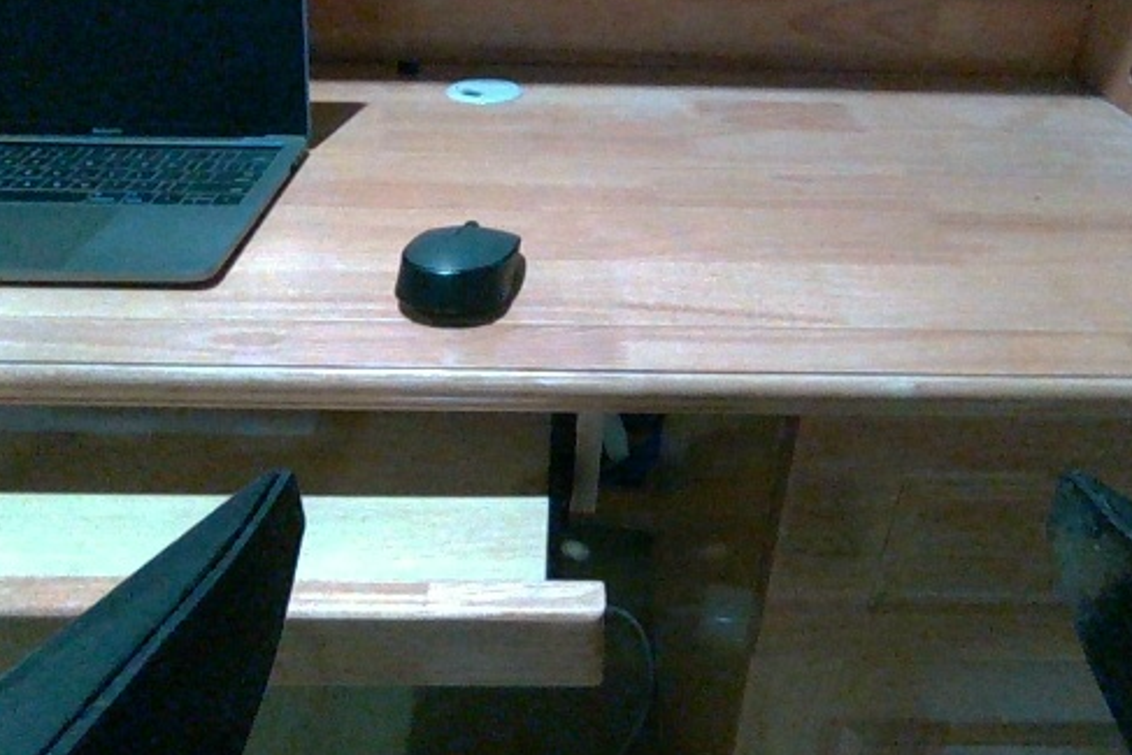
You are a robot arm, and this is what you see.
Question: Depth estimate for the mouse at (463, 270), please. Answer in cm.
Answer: about 45.1 cm

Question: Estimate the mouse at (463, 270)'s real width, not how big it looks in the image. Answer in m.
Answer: about 0.064 m

